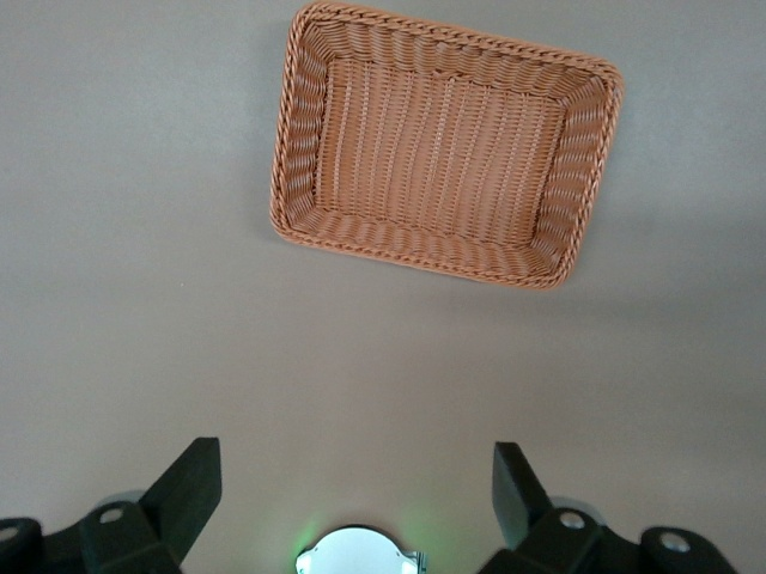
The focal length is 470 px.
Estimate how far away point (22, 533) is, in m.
0.099
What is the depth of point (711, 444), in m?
0.644
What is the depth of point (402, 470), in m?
0.670
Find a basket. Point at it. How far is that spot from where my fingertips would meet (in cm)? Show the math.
Where the fingertips would meet: pixel (357, 467), depth ≈ 16.4 cm
Basket: pixel (443, 148), depth ≈ 54.5 cm
Forward = object depth - fingertip depth = 54.5 - 16.4 = 38.1 cm
Right of the fingertips ≈ 7.7 cm
Down from the fingertips ≈ -23.1 cm
Straight-line distance = sqrt(forward^2 + right^2 + down^2) = sqrt(38.1^2 + 7.7^2 + (-23.1)^2) = 45.2 cm
